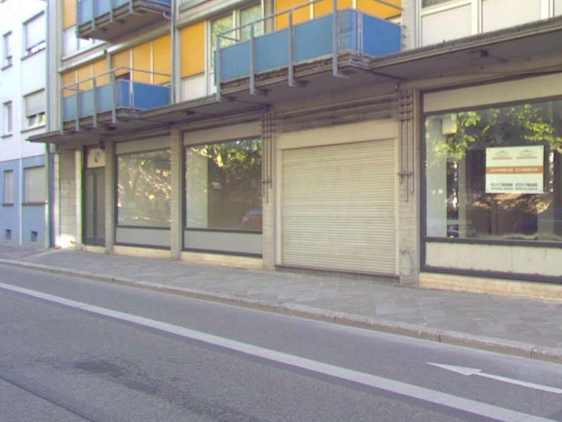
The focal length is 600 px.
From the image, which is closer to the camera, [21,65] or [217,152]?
[217,152]

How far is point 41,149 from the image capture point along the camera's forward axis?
2400 centimetres

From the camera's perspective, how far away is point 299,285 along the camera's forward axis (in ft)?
36.2

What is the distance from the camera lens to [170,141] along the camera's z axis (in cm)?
1662

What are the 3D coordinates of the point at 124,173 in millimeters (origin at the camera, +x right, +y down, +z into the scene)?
(-4729, -1122, 19802)

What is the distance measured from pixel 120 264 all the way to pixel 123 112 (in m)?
3.90

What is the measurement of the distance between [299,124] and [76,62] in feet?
39.5

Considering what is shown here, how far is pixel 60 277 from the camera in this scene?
15876mm

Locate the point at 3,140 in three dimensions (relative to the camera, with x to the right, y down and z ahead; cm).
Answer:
(-1132, -289, 2755)

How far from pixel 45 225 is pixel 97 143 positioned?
4.31 meters

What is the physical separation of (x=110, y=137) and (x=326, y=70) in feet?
37.0

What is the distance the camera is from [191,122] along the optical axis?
1566 centimetres

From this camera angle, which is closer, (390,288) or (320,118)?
(390,288)

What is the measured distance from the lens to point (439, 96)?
9.85 metres

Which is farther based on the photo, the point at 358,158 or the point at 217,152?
the point at 217,152

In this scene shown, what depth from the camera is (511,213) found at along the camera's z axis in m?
19.3

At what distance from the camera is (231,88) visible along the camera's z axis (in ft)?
39.7

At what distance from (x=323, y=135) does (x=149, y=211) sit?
968 centimetres

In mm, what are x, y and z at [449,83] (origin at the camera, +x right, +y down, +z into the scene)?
(2785, -2059, 9610)

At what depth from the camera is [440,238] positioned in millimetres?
9842

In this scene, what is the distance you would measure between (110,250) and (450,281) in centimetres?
1263

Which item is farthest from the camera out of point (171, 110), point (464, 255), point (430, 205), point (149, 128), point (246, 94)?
point (149, 128)

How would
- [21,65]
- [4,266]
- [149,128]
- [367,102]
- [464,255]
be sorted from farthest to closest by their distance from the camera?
1. [21,65]
2. [4,266]
3. [149,128]
4. [367,102]
5. [464,255]
